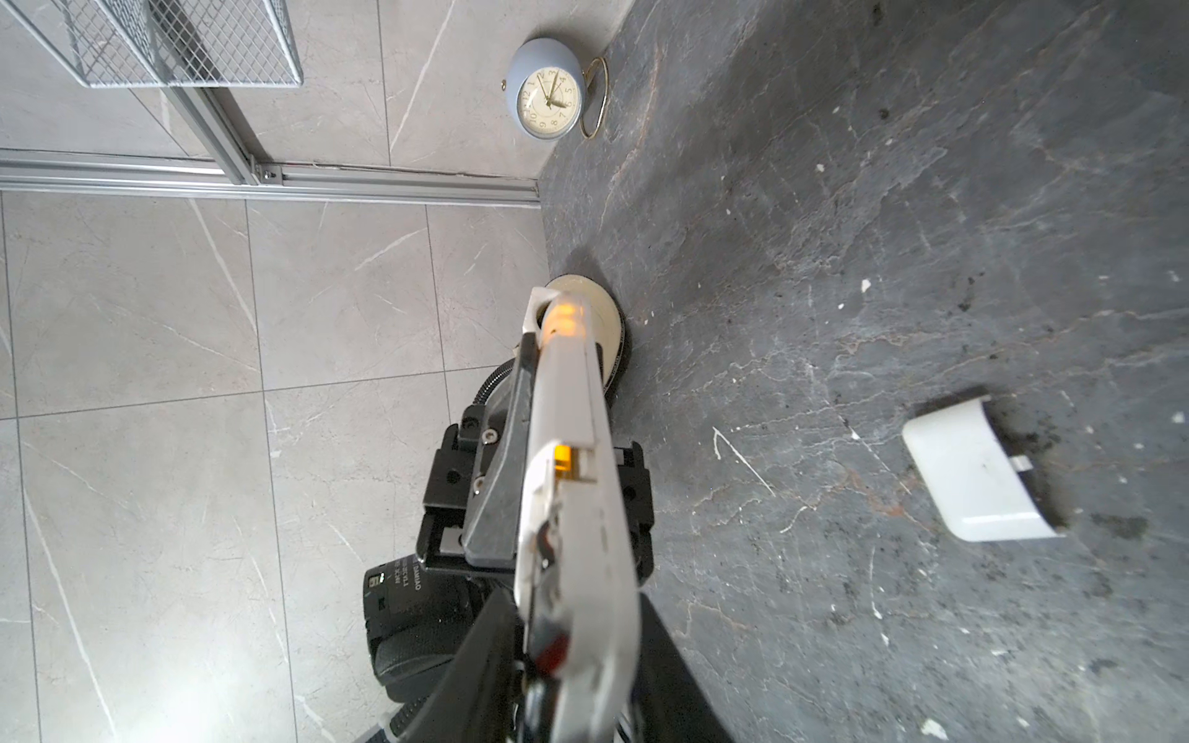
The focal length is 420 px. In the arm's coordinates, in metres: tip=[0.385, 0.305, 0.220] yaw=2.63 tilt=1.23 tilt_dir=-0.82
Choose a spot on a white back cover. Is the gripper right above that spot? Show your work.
White back cover: at (977, 472)
Going straight down, the gripper lands at: (1031, 476)
Offset right in the picture ~ -0.015 m
Offset up in the picture ~ -0.005 m
Picture right, in the arm's axes = (cos(yaw), sin(yaw)) = (cos(2.63), sin(2.63)) = (-0.872, 0.490)
Picture up, in the arm's axes = (-sin(yaw), cos(yaw)) = (-0.490, -0.872)
Move = offset right * picture right + offset up * picture up = -0.015 * (-0.872, 0.490) + (-0.005) * (-0.490, -0.872) = (0.016, -0.003) m
Goal = tip + move = (0.385, 0.305) + (0.016, -0.003) = (0.401, 0.302) m
Distance to move = sqrt(0.016**2 + (-0.003)**2) = 0.016 m
Lined up (within 0.02 m)? 0.016 < 0.02, so yes
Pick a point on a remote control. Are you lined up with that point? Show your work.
Remote control: at (565, 490)
Going straight down, the gripper lands at: (1031, 476)
Offset right in the picture ~ 0.018 m, ignoring height (the point only appears left of the landing spot because of the viewpoint)
Offset up in the picture ~ 0.035 m, ignoring height (the point only appears below the landing spot because of the viewpoint)
Picture right, in the arm's axes = (cos(yaw), sin(yaw)) = (cos(2.63), sin(2.63)) = (-0.872, 0.490)
Picture up, in the arm's axes = (-sin(yaw), cos(yaw)) = (-0.490, -0.872)
Move = offset right * picture right + offset up * picture up = 0.018 * (-0.872, 0.490) + 0.035 * (-0.490, -0.872) = (-0.033, -0.022) m
Goal = tip + move = (0.385, 0.305) + (-0.033, -0.022) = (0.352, 0.283) m
Distance to move = sqrt((-0.033)**2 + (-0.022)**2) = 0.040 m
Lined up (within 0.02 m)? 0.040 >= 0.02, so no
